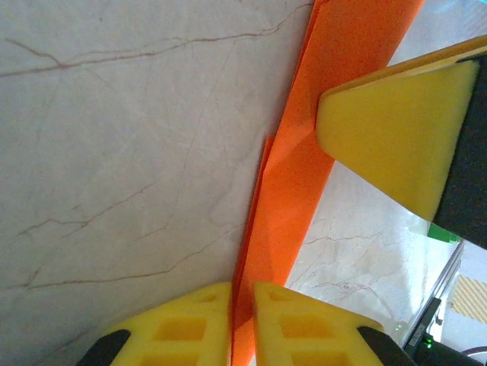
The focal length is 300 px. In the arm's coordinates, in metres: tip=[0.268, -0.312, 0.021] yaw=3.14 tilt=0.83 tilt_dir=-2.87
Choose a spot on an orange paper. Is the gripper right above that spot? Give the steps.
Orange paper: pixel (354, 36)
Going straight down, the gripper lands at: (233, 292)
Error right in the image ≈ 0.057 m
Error up in the image ≈ 0.082 m
Image right, in the arm's axes = (cos(yaw), sin(yaw)) = (cos(3.14), sin(3.14)) = (-1.000, 0.002)
Image up, in the arm's axes = (-sin(yaw), cos(yaw)) = (-0.002, -1.000)
Move = error right · image right + error up · image up = 0.057 · (-1.000, 0.002) + 0.082 · (-0.002, -1.000) = (-0.057, -0.082) m
Goal = tip + move = (0.268, -0.312) + (-0.057, -0.082) = (0.211, -0.394) m
Length of the move = √((-0.057)² + (-0.082)²) = 0.100 m
Lined up (within 0.02 m)? 0.100 ≥ 0.02, so no
